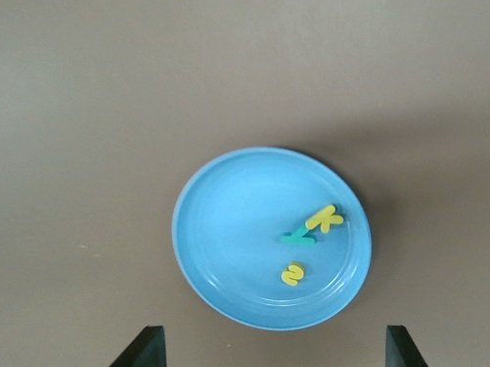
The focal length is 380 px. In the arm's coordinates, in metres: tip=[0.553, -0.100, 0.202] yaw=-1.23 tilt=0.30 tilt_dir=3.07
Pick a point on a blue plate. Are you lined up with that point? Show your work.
Blue plate: pixel (211, 247)
Where the gripper would land: (316, 181)
Gap right in the image ≈ -0.110 m
Gap up in the image ≈ -0.076 m
Image right, in the arm's axes = (cos(yaw), sin(yaw)) = (cos(-1.23), sin(-1.23)) = (0.334, -0.942)
Image up, in the arm's axes = (-sin(yaw), cos(yaw)) = (0.942, 0.334)
Move = gap right × image right + gap up × image up = -0.110 × (0.334, -0.942) + (-0.076) × (0.942, 0.334) = (-0.108, 0.078) m
Target = tip + move = (0.553, -0.100) + (-0.108, 0.078) = (0.445, -0.022) m
Distance to move = √((-0.108)² + 0.078²) = 0.133 m
Lined up (within 0.02 m)? 0.133 ≥ 0.02, so no
